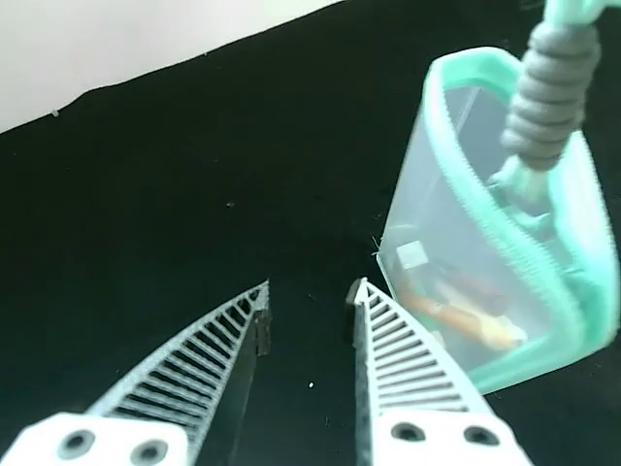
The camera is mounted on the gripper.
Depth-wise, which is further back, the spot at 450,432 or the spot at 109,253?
the spot at 109,253
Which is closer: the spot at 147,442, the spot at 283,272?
the spot at 147,442
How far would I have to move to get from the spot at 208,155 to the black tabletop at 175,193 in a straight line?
about 5.0 cm
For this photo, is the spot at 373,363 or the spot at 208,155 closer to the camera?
the spot at 373,363
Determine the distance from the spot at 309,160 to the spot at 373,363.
about 33.2 cm
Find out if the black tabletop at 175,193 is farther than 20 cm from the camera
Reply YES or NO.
YES
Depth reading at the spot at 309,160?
about 41.6 cm
